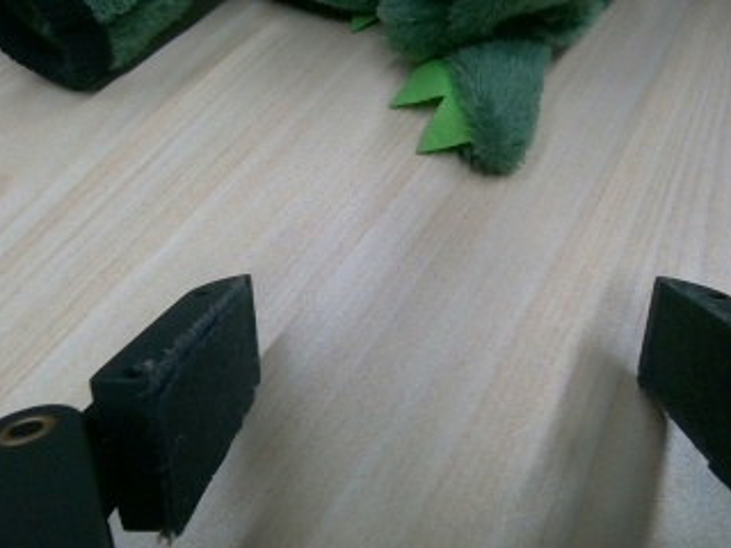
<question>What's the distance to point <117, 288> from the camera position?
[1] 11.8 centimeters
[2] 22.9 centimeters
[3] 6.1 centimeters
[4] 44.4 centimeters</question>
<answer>1</answer>
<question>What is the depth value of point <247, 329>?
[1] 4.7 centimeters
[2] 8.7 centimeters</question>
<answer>2</answer>
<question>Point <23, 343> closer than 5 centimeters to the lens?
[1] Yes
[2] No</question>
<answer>2</answer>
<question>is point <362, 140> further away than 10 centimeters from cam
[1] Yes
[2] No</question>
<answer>1</answer>
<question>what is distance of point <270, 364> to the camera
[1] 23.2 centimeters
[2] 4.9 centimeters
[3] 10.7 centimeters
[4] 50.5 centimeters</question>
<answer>3</answer>
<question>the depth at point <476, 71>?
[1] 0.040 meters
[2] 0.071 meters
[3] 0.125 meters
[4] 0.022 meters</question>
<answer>3</answer>
